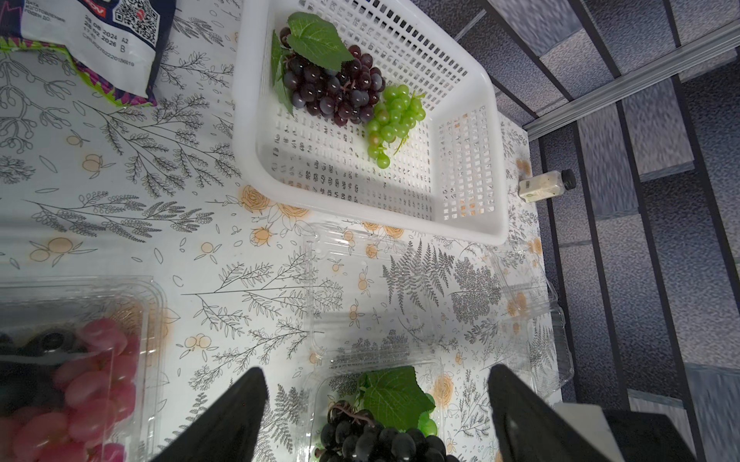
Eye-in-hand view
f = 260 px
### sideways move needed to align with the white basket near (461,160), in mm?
right by 141 mm

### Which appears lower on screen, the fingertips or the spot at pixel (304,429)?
the spot at pixel (304,429)

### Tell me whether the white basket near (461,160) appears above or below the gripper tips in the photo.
above

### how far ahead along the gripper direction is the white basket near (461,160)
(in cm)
35.7 cm

